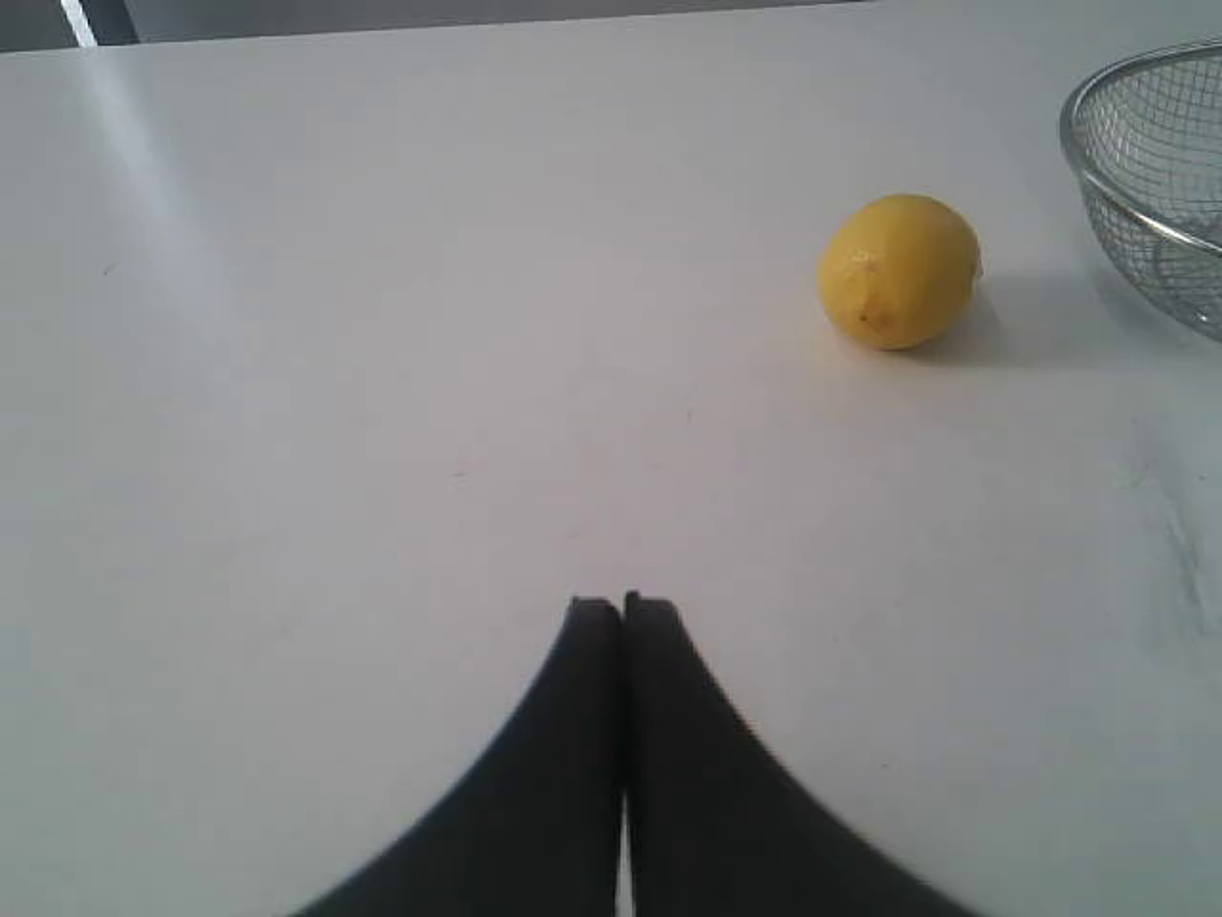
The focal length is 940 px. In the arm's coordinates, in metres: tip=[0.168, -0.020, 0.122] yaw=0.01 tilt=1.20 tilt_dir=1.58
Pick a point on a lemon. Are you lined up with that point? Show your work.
Lemon: at (900, 270)
Going straight down, the gripper lands: below the picture
Offset right in the picture ≈ 0.101 m
Offset up in the picture ≈ 0.218 m
Picture right, in the arm's axes = (cos(yaw), sin(yaw)) = (cos(0.01), sin(0.01)) = (1.000, 0.010)
Picture up, in the arm's axes = (-sin(yaw), cos(yaw)) = (-0.010, 1.000)
Move = offset right × picture right + offset up × picture up = 0.101 × (1.000, 0.010) + 0.218 × (-0.010, 1.000) = (0.099, 0.219) m
Goal = tip + move = (0.168, -0.020) + (0.099, 0.219) = (0.267, 0.199) m
Distance to move = √(0.099² + 0.219²) = 0.240 m
Lined up (within 0.02 m)? 0.240 ≥ 0.02, so no
